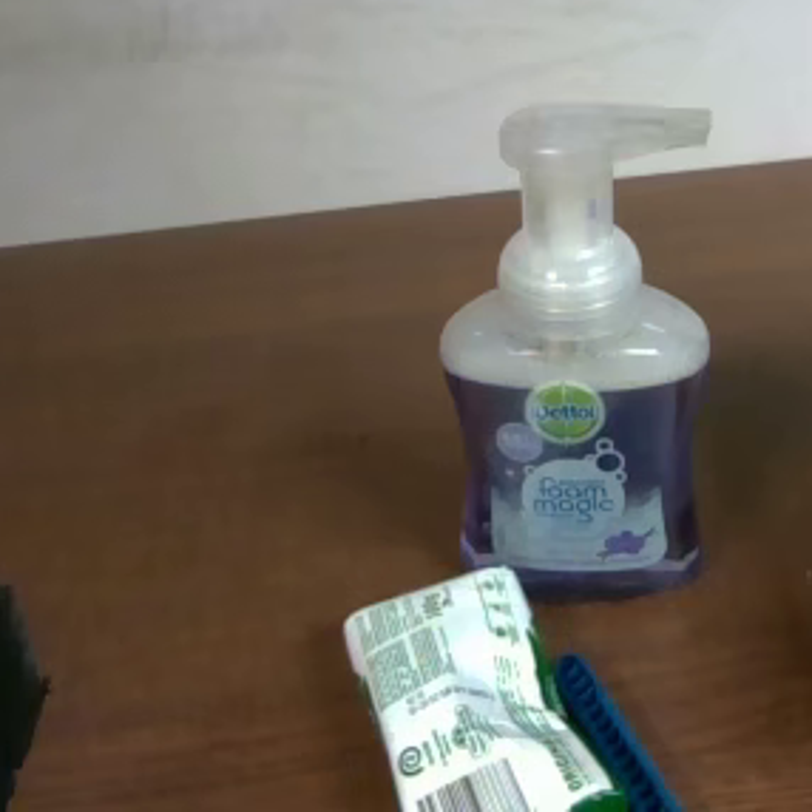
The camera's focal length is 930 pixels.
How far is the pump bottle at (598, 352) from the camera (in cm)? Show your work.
Actual size ≈ 7.9 cm
Opposite edges: (441, 352), (708, 352)
Apparent size = 708 − 441 = 267 px
Depth = focal length × actual size / apparent size = 930 × 7.9 / 267 = 27.5 cm
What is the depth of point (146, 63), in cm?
57.4
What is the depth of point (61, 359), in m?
0.486
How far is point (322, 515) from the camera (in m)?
0.364
